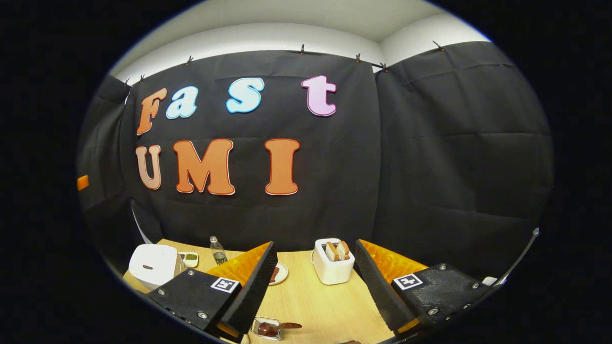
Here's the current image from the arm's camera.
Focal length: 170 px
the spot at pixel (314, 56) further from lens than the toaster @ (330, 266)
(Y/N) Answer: Y
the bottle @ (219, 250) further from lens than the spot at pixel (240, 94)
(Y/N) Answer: N
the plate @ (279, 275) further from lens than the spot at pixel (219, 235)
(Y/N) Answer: N
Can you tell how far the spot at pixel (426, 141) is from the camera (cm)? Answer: It's about 56.4 centimetres away.
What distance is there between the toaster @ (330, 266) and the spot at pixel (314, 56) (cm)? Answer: Estimated: 117.4 centimetres.
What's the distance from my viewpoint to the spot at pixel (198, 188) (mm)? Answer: It's roughly 696 millimetres from the lens.
